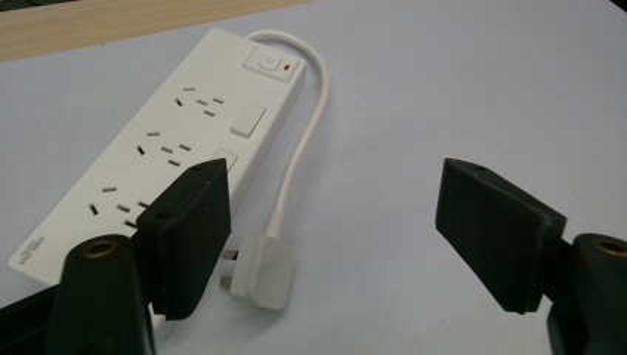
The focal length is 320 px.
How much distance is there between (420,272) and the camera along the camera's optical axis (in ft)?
0.685

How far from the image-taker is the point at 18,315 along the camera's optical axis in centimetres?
6.1

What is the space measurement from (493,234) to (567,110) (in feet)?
0.998

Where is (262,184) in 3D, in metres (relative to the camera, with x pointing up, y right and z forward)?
(-0.004, -0.036, 0.226)

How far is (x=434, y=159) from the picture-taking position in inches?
10.06

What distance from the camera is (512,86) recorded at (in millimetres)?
311

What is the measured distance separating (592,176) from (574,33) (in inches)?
8.27

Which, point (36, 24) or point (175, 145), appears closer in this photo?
point (175, 145)

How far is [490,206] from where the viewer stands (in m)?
0.084

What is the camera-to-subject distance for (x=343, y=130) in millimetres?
258

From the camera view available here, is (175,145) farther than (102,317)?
Yes

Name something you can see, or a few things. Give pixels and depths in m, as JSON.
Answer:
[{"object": "white plug", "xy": [263, 269], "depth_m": 0.166}, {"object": "white power strip", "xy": [170, 139], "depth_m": 0.206}]

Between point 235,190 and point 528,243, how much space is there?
15.7 centimetres

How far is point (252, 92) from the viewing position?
23.4 centimetres

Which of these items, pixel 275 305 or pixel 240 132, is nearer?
pixel 275 305

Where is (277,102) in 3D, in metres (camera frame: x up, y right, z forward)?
(0.054, -0.026, 0.233)

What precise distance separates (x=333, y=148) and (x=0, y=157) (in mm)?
225

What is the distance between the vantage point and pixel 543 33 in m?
0.364
